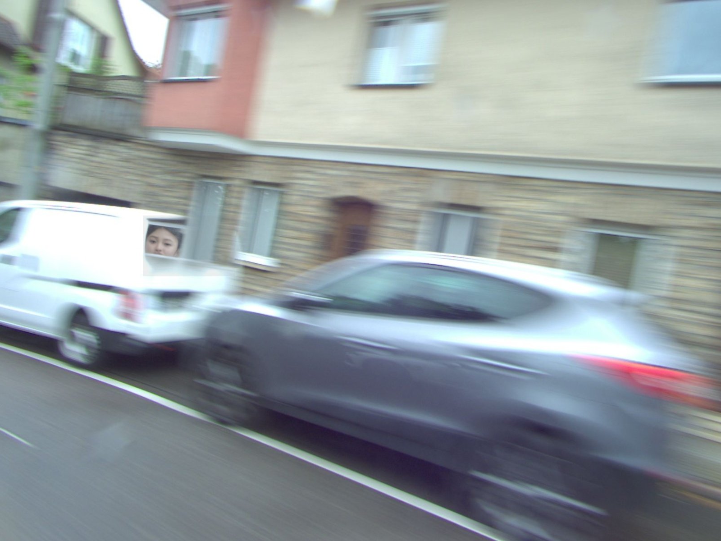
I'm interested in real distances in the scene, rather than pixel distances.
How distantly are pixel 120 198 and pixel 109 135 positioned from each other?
1.45m

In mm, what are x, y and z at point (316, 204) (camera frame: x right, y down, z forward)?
(-769, -1128, 8015)

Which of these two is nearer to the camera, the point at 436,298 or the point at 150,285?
the point at 436,298

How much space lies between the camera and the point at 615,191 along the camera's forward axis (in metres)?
5.63

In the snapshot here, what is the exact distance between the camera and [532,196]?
6.17m

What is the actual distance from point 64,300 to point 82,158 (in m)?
6.90

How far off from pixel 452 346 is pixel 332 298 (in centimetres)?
118

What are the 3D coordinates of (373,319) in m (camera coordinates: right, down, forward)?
(0.10, 0.35, 3.26)

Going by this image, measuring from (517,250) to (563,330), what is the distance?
12.3ft

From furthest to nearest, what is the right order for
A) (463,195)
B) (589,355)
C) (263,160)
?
(263,160) → (463,195) → (589,355)

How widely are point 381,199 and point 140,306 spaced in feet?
12.8

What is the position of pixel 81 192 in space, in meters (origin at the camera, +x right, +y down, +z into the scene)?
(-6.42, -1.74, 10.81)

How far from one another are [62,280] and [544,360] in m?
5.28

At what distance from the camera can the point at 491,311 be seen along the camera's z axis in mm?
2921

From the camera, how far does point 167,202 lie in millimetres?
10082

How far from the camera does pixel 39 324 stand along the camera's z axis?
5.50 metres

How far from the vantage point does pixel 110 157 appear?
10.6 metres

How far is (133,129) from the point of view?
1081 cm

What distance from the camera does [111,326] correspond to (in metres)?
4.97

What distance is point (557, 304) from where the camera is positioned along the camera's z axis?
2.82 m

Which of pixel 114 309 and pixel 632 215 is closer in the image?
pixel 114 309

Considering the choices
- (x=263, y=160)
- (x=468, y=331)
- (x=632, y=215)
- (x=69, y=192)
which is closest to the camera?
(x=468, y=331)
